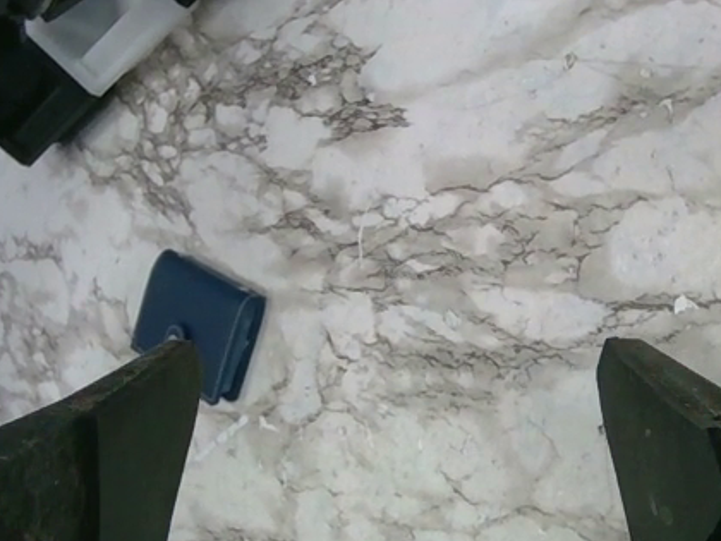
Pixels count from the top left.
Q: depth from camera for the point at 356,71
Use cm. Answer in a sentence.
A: From where the picture was taken, the point at 356,71 is about 46.1 centimeters away.
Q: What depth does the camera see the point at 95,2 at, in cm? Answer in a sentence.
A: Measured from the camera, the point at 95,2 is 54.2 centimeters away.
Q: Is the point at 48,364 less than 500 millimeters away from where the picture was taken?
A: no
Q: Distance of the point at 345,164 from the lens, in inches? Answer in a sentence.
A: The point at 345,164 is at a depth of 18.1 inches.
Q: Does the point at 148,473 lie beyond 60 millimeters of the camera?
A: yes
